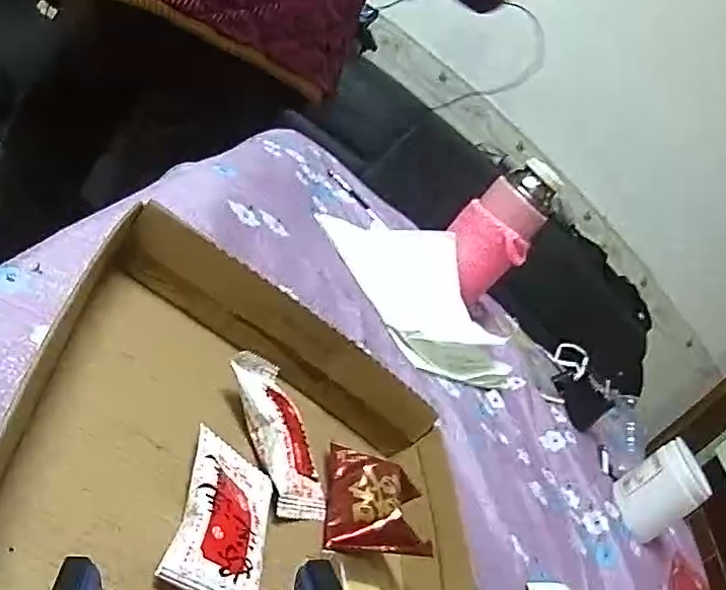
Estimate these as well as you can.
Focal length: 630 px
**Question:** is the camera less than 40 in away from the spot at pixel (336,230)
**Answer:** Yes

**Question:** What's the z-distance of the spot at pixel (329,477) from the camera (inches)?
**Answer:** 11.4 in.

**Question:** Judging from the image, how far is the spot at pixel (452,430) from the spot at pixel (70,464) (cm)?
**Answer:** Just about 31.6 cm.

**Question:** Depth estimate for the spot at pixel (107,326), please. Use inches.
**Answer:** 9.8 in.

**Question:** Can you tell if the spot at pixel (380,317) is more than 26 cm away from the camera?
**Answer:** Yes

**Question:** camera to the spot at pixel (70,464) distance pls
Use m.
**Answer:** Maybe 0.182 m.

